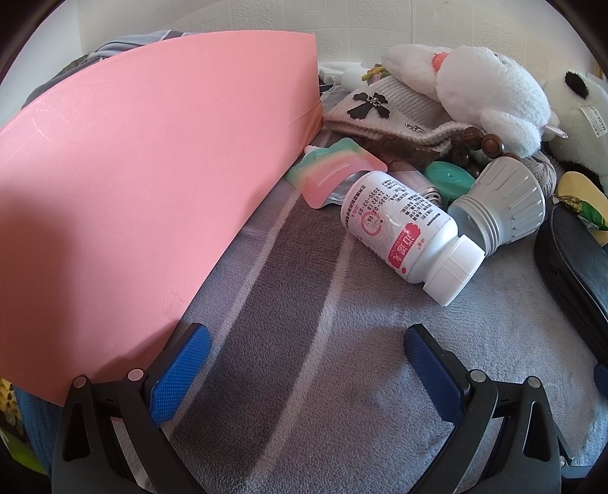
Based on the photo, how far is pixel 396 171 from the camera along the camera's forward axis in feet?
0.541

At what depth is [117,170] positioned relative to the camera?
0.064 m

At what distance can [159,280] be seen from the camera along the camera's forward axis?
4.00 inches

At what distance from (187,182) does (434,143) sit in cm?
20.3

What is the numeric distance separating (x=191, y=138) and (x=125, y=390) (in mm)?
113

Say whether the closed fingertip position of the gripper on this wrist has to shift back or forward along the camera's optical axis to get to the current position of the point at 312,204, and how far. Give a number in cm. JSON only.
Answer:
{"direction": "forward", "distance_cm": 4.0}

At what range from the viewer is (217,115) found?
0.105 metres

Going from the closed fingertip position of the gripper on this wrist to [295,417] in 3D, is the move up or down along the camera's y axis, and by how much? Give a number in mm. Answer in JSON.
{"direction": "down", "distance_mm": 39}

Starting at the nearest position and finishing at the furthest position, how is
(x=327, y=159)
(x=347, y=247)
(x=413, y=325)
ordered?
(x=413, y=325)
(x=347, y=247)
(x=327, y=159)

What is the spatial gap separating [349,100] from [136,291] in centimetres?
26.5

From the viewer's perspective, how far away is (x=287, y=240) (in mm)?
156

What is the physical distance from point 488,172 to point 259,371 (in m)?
0.185

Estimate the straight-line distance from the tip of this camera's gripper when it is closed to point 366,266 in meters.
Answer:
0.049

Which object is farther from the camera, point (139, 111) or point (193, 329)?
point (193, 329)

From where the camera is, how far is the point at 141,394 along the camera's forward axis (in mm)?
58

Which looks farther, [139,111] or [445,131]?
[445,131]

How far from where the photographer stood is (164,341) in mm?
113

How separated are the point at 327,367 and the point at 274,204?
0.409ft

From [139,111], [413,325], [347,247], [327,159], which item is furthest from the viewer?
[327,159]

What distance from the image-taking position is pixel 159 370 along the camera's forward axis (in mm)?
72

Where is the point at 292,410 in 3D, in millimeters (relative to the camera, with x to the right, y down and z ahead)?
(-5, 71, 93)

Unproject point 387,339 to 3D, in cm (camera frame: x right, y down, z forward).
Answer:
(4.3, 4.2, 11.0)

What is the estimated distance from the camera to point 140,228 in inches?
3.30

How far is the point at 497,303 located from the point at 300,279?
126 millimetres

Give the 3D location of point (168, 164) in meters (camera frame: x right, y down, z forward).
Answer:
(-0.061, -0.043, 0.088)

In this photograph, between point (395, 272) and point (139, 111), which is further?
point (395, 272)

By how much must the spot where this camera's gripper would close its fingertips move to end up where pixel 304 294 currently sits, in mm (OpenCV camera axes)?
(1, -14, 1)
